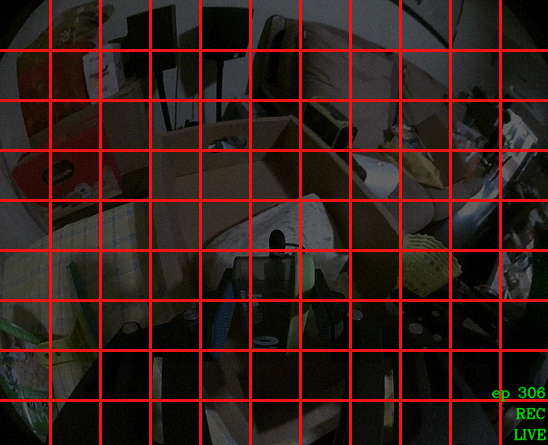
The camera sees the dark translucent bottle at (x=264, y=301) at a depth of 11.3 cm.
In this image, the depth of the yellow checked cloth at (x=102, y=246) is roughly 23.0 cm.
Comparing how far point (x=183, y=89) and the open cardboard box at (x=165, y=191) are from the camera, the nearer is the open cardboard box at (x=165, y=191).
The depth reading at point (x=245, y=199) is 31.9 cm.
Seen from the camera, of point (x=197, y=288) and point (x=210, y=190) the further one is point (x=210, y=190).
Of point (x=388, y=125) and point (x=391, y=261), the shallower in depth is point (x=391, y=261).
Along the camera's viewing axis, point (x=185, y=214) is 28.5 cm out.
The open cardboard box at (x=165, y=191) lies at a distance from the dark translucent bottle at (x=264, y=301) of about 15.5 cm.
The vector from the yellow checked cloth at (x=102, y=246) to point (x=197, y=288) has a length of 16.3 cm.
